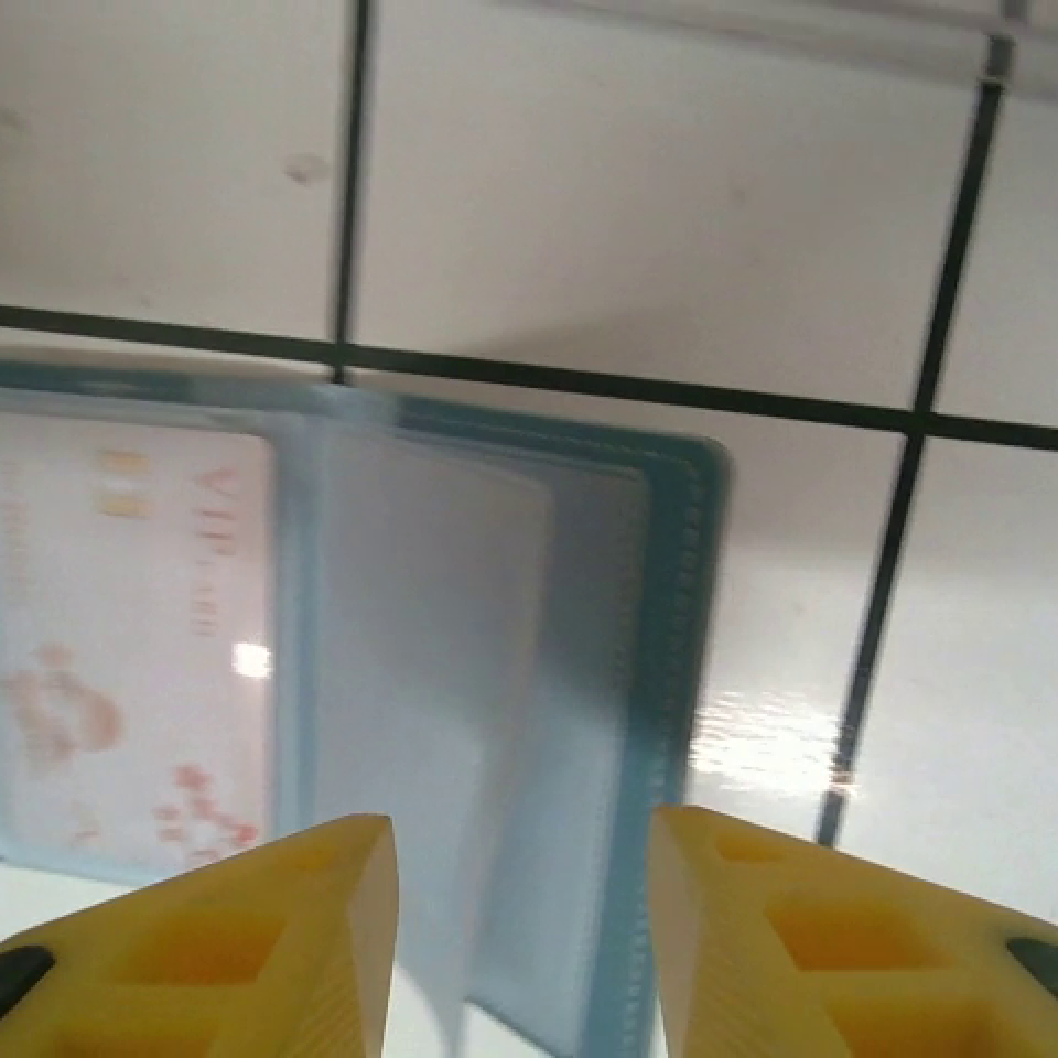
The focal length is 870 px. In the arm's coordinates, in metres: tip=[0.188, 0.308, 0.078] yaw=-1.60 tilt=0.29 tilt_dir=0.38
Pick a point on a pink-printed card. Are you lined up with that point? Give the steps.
Pink-printed card: at (128, 560)
Going straight down, the gripper lands at: (559, 667)
Gap right in the picture ≈ -0.079 m
Gap up in the picture ≈ 0.019 m
Picture right, in the arm's axes = (cos(yaw), sin(yaw)) = (cos(-1.60), sin(-1.60)) = (-0.029, -1.000)
Picture up, in the arm's axes = (-sin(yaw), cos(yaw)) = (1.000, -0.029)
Move = gap right × picture right + gap up × picture up = -0.079 × (-0.029, -1.000) + 0.019 × (1.000, -0.029) = (0.021, 0.078) m
Goal = tip + move = (0.188, 0.308) + (0.021, 0.078) = (0.209, 0.386) m
Distance to move = √(0.021² + 0.078²) = 0.081 m
Lined up (within 0.02 m)? 0.081 ≥ 0.02, so no
